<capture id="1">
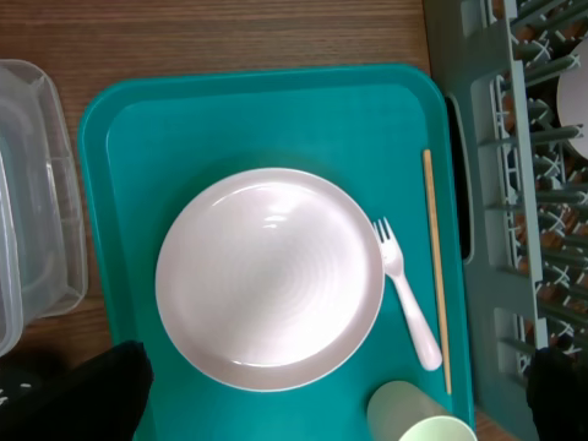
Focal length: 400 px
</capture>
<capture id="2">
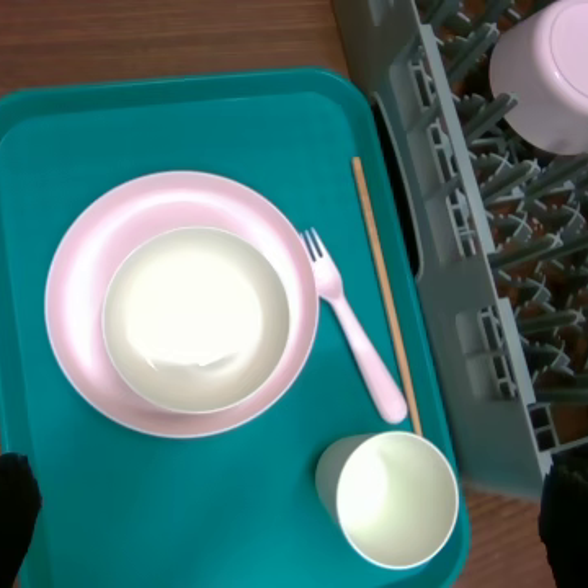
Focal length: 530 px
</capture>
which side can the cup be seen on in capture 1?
Right
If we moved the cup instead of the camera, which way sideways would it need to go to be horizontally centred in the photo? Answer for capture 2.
Left
